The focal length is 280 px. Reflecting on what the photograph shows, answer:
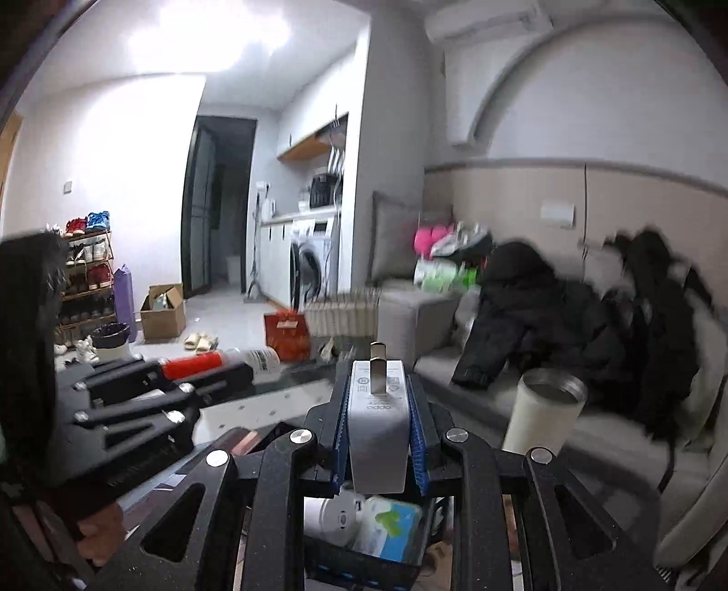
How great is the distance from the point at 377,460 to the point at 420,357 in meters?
0.796

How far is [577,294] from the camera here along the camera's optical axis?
0.729m

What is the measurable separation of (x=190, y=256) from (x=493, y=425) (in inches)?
126.70

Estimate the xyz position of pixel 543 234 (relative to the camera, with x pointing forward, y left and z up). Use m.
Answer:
(1.132, -0.803, 0.389)

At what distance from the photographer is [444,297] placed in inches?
36.07

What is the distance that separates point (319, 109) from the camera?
1.925 metres

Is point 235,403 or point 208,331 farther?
point 208,331

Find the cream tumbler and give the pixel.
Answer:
(542, 418)

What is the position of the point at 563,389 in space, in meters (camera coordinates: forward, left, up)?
(0.266, -0.219, -0.087)

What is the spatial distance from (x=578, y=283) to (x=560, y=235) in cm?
44.8

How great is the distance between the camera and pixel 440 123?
1.494 meters

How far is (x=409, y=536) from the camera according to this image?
0.591 ft

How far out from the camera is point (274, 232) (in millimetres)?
2498

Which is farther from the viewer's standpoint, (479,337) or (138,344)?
(138,344)

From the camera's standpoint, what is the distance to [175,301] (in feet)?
5.647

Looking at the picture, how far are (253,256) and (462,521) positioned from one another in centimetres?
325.2

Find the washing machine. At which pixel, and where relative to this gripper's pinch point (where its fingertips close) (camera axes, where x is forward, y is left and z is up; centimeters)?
(314, 268), offset (154.5, 37.9, 32.3)

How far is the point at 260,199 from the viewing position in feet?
9.112

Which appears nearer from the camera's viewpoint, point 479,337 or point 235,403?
point 235,403
